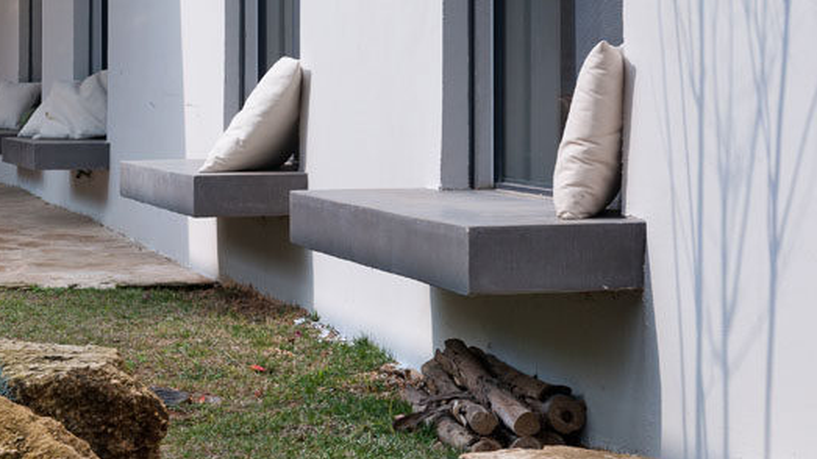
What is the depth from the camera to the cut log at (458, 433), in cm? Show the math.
Edges: (435, 422), (471, 447)
Actual size across the line of sight ≈ 10.8 cm
Size in pixels = √((471 − 435)² + (447 − 422)²) = 44 px
Focal length ≈ 1580 px
Depth = focal length × actual size / size in pixels = 1580 × 10.8 / 44 = 387.8 cm
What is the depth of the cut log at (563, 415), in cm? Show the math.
Edges: (541, 413), (586, 413)
Actual size across the line of sight ≈ 10.8 cm
Size in pixels = 586 − 541 = 45 px
Depth = focal length × actual size / size in pixels = 1580 × 10.8 / 45 = 379.2 cm
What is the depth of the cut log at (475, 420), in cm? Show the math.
Edges: (452, 402), (495, 431)
Actual size across the line of sight ≈ 12.5 cm
Size in pixels = √((495 − 452)² + (431 − 402)²) = 52 px
Depth = focal length × actual size / size in pixels = 1580 × 12.5 / 52 = 379.8 cm
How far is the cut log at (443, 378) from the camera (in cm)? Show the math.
Edges: (426, 361), (457, 398)
Actual size across the line of sight ≈ 13.0 cm
Size in pixels = √((457 − 426)² + (398 − 361)²) = 48 px
Depth = focal length × actual size / size in pixels = 1580 × 13.0 / 48 = 427.9 cm
